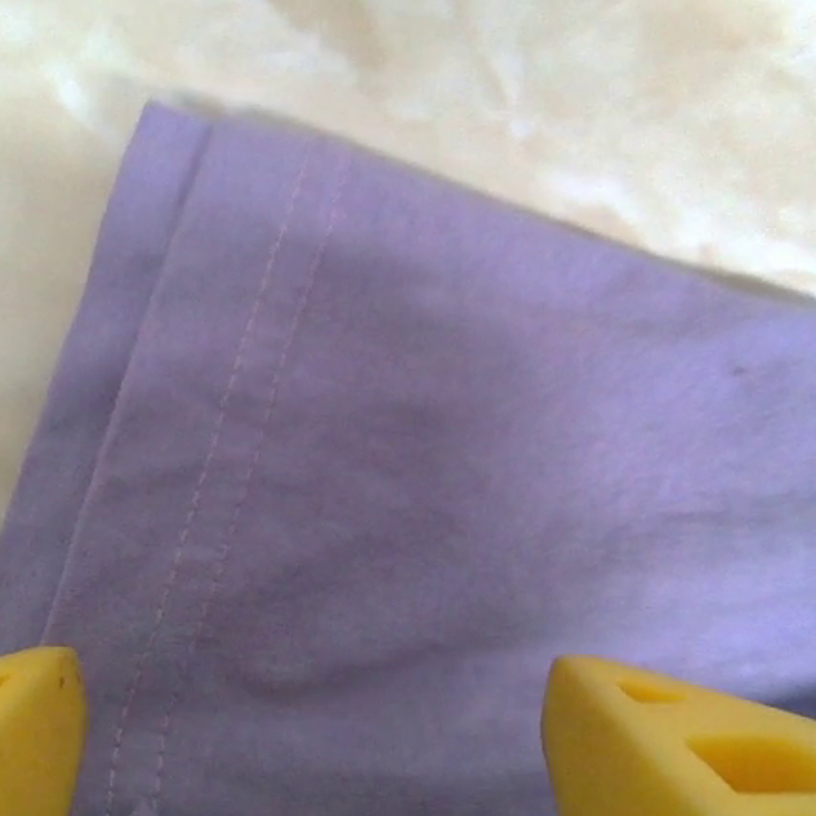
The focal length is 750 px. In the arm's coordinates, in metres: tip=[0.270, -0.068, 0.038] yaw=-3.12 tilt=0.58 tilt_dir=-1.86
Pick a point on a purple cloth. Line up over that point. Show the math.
Purple cloth: at (390, 440)
Where the gripper would land: (283, 648)
Gap right in the image ≈ 0.018 m
Gap up in the image ≈ 0.034 m
Image right, in the arm's axes = (cos(yaw), sin(yaw)) = (cos(-3.12), sin(-3.12)) = (-1.000, -0.022)
Image up, in the arm's axes = (-sin(yaw), cos(yaw)) = (0.022, -1.000)
Move = gap right · image right + gap up · image up = 0.018 · (-1.000, -0.022) + 0.034 · (0.022, -1.000) = (-0.017, -0.034) m
Target = tip + move = (0.270, -0.068) + (-0.017, -0.034) = (0.253, -0.102) m
Distance to move = √((-0.017)² + (-0.034)²) = 0.038 m
Lined up to begin with (within 0.02 m)? 0.038 ≥ 0.02, so no
